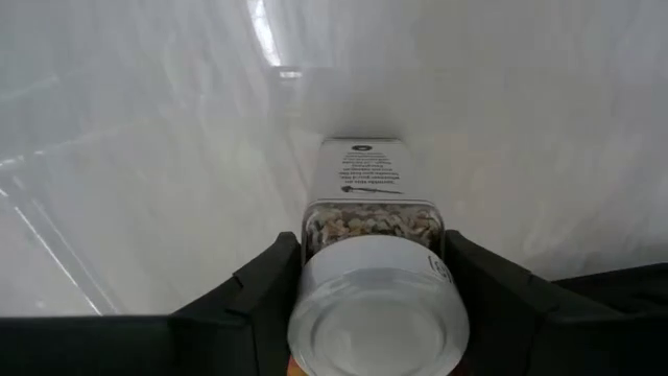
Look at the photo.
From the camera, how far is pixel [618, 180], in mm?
Its depth is about 179 mm.
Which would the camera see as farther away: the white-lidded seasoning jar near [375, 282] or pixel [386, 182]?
Pixel [386, 182].
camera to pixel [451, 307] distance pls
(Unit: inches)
I'd estimate 3.2 in.
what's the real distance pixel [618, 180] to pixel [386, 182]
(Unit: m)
roughly 0.148 m
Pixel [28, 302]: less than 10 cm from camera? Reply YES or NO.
NO.
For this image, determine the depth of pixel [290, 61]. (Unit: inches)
I'd estimate 6.3 in.
